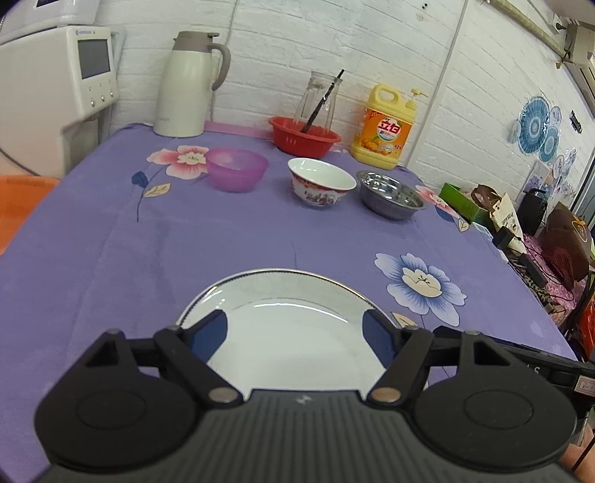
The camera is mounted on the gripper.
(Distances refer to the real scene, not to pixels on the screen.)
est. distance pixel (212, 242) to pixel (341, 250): 16cm
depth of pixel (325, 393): 6cm
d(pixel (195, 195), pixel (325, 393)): 37cm
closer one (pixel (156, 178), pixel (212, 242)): pixel (212, 242)
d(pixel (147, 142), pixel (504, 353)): 64cm
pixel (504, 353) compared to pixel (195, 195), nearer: pixel (504, 353)
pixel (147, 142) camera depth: 49cm
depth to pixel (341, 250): 36cm
